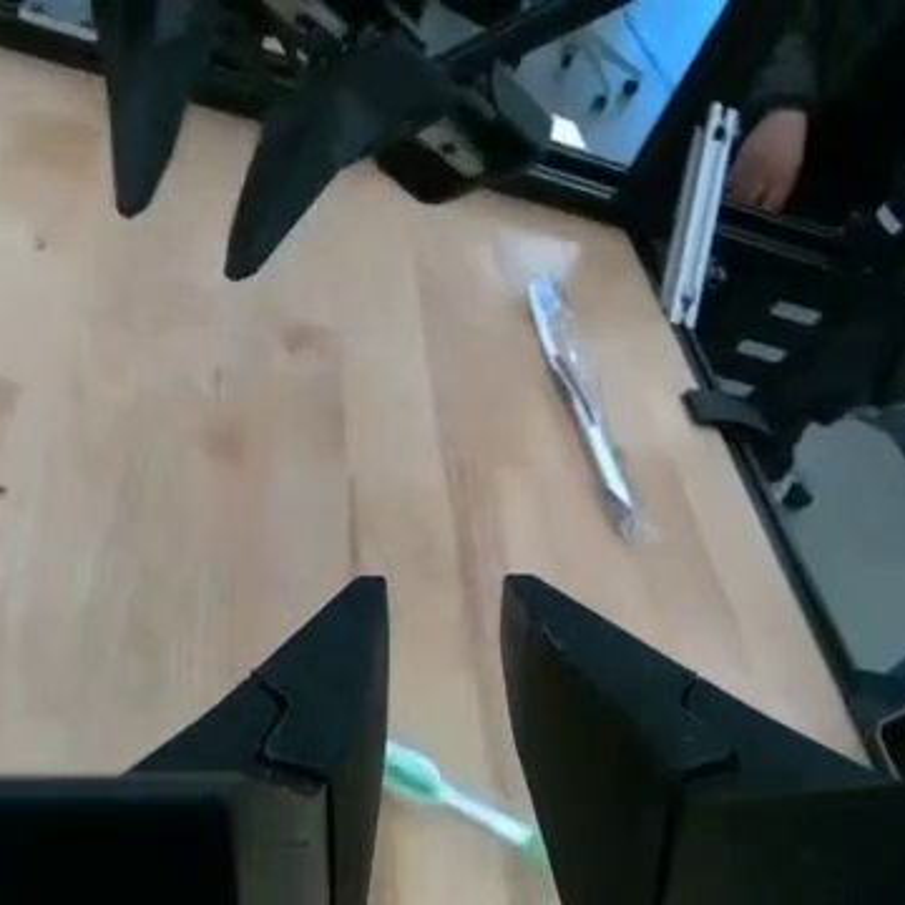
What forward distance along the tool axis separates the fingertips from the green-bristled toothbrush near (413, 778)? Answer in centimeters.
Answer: 12.0 centimeters
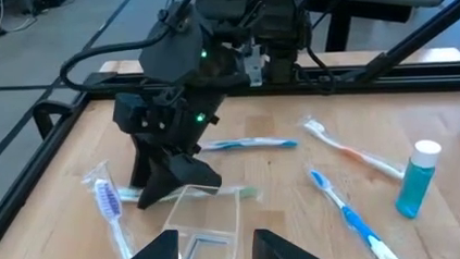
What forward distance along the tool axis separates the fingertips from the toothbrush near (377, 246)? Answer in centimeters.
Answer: 22.3 centimeters
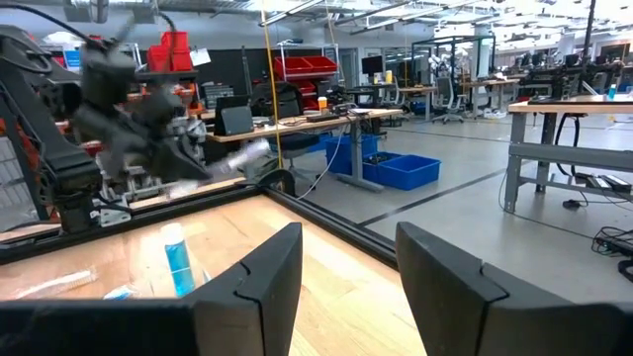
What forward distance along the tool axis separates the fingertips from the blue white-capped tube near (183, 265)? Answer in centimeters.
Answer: 24.4 centimeters
